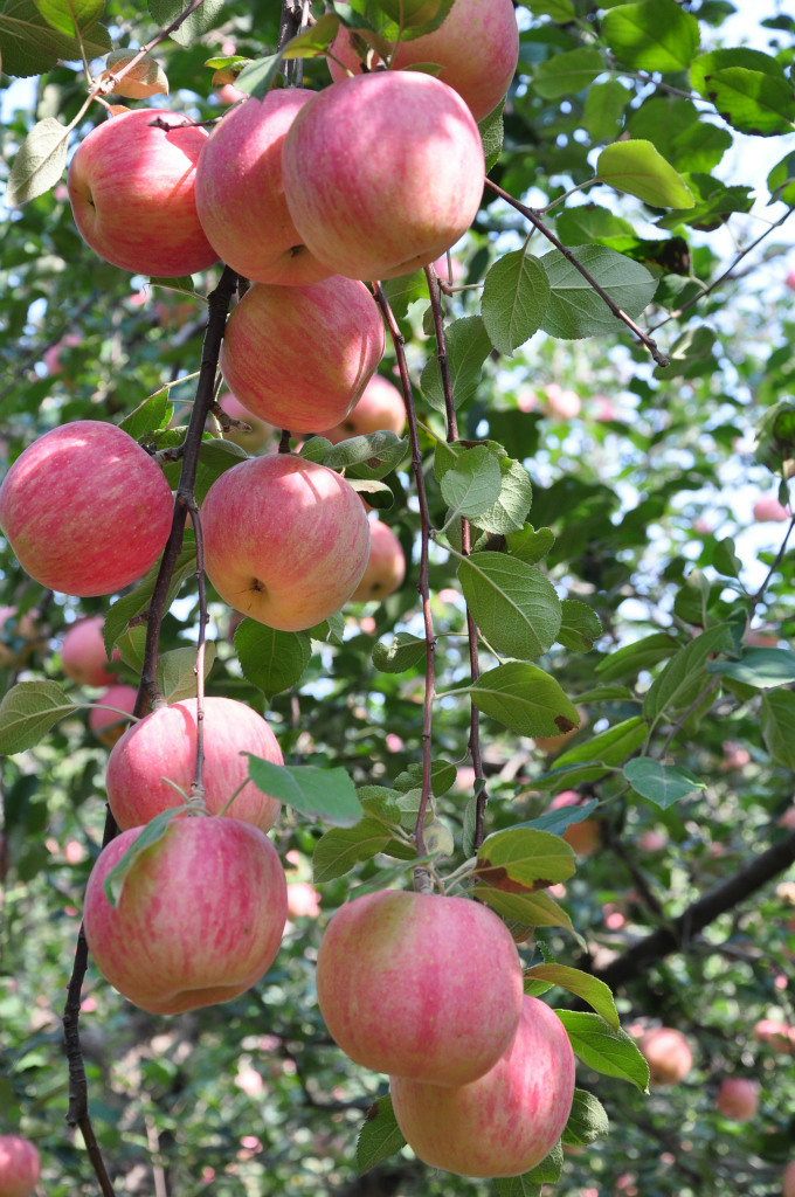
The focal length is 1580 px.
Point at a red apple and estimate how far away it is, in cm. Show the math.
Position in the image: (420, 986)
Endpoints: (322, 940), (513, 1029)
Size in pixels = sqrt((513 - 322)^2 + (1029 - 940)^2) = 211 px
True size ≈ 8.9 cm
Depth = focal length * true size / size in pixels = 1580 * 8.9 / 211 = 66.6 cm
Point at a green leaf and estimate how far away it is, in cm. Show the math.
Position in the image: (309, 790)
Endpoints: (249, 766), (360, 810)
Size in pixels = sqrt((360 - 249)^2 + (810 - 766)^2) = 119 px
True size ≈ 4.7 cm
Depth = focal length * true size / size in pixels = 1580 * 4.7 / 119 = 62.4 cm
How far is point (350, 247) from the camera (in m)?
0.673
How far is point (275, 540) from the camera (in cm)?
78.9
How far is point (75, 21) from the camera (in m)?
0.857
